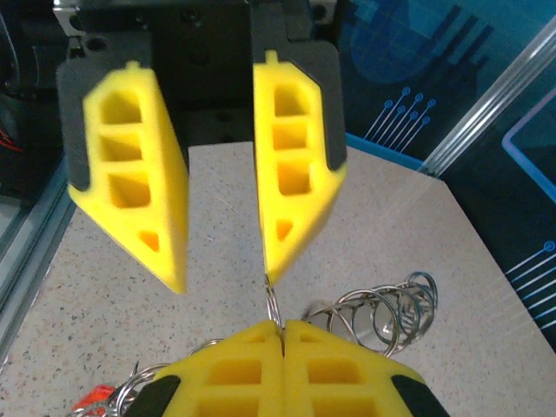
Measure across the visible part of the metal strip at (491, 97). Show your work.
True size ≈ 5.4 cm
Edge pixels: (485, 91), (504, 109)
Apparent size = sqrt((504 - 485)^2 + (109 - 91)^2) = 26 px
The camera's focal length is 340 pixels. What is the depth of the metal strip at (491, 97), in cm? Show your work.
Distance from the camera = focal length * true size / apparent size = 340 * 5.4 / 26 = 70.6 cm
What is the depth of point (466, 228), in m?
0.696
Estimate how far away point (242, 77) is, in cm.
13.0
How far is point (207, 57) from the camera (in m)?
0.120
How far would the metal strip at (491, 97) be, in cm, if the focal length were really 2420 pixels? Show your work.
Distance from the camera = focal length * true size / apparent size = 2420 * 5.4 / 26 = 502.6 cm
